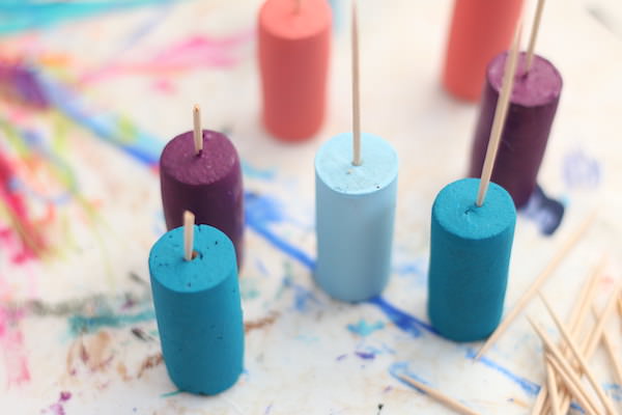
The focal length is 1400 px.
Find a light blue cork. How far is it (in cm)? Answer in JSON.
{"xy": [354, 216], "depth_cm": 39.2}
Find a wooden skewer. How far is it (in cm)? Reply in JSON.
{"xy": [499, 117], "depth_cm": 36.2}
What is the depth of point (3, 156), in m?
0.45
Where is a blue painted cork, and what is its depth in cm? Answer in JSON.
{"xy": [199, 310], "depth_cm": 36.7}
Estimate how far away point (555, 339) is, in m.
0.40
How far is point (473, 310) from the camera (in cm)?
39.4
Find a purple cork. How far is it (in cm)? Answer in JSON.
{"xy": [518, 125], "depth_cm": 40.9}
